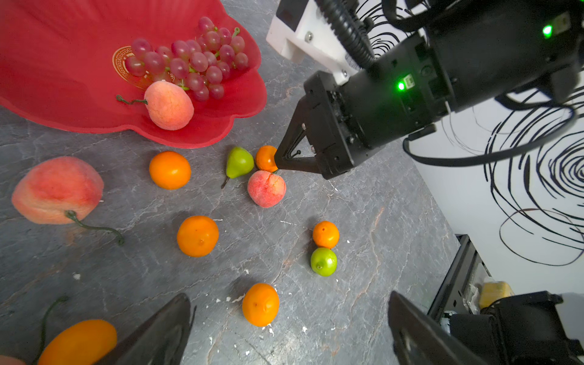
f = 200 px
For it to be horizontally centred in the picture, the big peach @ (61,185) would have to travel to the right.
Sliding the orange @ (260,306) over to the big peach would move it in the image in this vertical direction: up.
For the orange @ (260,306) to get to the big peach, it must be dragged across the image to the left.
